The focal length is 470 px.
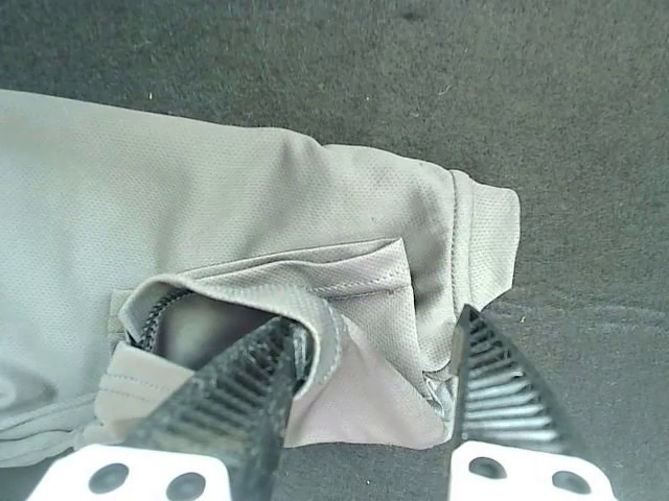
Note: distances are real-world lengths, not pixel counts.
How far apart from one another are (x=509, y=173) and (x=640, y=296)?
84 mm

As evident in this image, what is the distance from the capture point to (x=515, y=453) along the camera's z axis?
76mm

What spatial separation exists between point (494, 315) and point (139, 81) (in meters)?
0.17

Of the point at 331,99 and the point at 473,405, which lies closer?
the point at 473,405

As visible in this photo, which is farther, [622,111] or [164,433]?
[622,111]

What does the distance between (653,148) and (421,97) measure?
10.0cm

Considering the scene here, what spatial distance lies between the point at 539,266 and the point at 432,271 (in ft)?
0.23

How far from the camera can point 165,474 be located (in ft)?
0.24

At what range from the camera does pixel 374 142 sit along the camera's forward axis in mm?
190

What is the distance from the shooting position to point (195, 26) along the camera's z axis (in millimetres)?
178

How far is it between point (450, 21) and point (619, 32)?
68mm

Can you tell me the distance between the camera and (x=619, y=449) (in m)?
0.23

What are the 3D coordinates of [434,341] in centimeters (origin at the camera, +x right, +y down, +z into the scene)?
(3.6, 3.4, 16.4)

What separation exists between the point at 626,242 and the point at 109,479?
0.695 feet

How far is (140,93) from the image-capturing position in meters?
0.18

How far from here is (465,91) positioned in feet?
0.61

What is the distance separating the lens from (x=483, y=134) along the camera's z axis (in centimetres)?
19.1

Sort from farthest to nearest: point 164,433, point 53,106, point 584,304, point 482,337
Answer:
point 584,304 → point 53,106 → point 482,337 → point 164,433

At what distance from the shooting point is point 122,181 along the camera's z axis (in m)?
0.16

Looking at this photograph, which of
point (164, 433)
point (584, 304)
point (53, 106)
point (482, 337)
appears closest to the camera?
point (164, 433)

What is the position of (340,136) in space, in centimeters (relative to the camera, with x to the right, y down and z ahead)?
(0.5, -4.3, 18.9)

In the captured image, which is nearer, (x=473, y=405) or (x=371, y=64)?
(x=473, y=405)

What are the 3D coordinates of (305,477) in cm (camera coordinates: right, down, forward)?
(-1.1, 10.9, 22.3)
